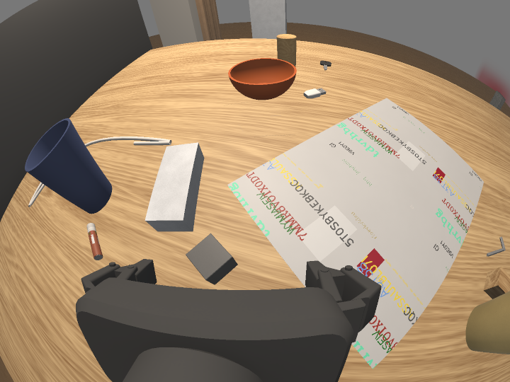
**Are the gripper and the block at (x=176, y=189) aligned to within 2in?
[A] No
[B] Yes**
A

**Are the gripper and the sheet of paper at (x=369, y=211) aligned to within 2in?
[A] Yes
[B] No**
B

**Are the gripper and the block at (x=211, y=259) aligned to within 1.3in?
[A] Yes
[B] No**
A

**Quick check: fingertips to the block at (x=211, y=259), along the approach axis, how far?**
0.5in

**If the gripper moves 1.7in in the direction it points, is it still short of the cup at (x=69, y=168), or not?
[A] Yes
[B] No**
B

**If I wanted my jaws lined up with the cup at (x=69, y=168), how far would I slide sideways?
[A] 6.1in right
[B] 6.1in left**
B

**Say whether the arm needs to shift left or right to align with the USB stick at (x=314, y=93).
[A] right
[B] left**
A

